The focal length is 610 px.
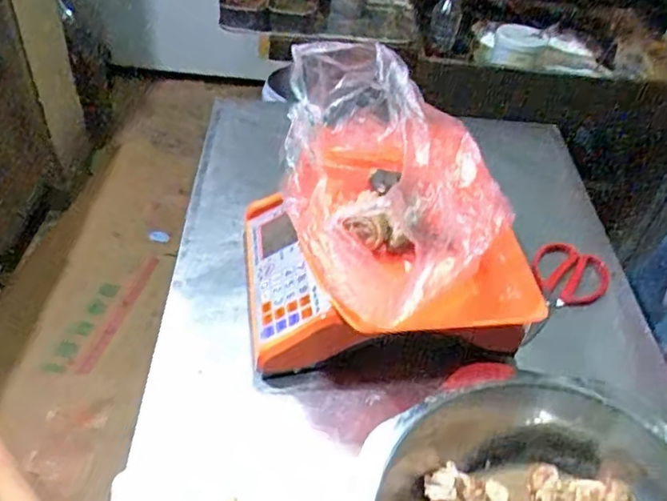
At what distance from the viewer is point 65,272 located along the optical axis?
1.85 m

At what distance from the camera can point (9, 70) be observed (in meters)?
1.58

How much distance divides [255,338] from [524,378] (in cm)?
28.6

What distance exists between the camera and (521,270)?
62.6cm

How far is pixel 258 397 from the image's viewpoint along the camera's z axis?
65.6 centimetres

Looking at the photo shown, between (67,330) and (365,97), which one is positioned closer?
(365,97)

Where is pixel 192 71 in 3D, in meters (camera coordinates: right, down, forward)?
(-0.616, -0.780, 2.659)

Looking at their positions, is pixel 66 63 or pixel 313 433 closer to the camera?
pixel 313 433

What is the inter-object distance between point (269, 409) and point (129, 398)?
1.15 metres

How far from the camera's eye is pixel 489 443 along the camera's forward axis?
61.6 cm

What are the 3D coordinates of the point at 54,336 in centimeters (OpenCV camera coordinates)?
(-78.6, 24.2, 171.8)

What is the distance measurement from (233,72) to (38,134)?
0.97 meters

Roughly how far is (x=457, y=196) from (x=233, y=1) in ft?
3.19

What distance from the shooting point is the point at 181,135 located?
8.043 feet

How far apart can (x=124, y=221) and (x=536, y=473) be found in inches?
66.72

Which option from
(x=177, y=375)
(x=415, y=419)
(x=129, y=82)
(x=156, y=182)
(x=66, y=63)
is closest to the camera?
(x=415, y=419)

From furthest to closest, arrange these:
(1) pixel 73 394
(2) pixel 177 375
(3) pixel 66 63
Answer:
(3) pixel 66 63 → (1) pixel 73 394 → (2) pixel 177 375

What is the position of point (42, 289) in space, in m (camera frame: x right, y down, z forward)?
(-0.855, 0.114, 1.792)

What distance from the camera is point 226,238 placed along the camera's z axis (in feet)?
2.68

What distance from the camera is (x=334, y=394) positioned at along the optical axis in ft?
2.19

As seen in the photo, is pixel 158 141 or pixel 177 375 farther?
pixel 158 141

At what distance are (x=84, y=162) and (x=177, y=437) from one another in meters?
1.68

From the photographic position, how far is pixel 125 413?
5.371ft
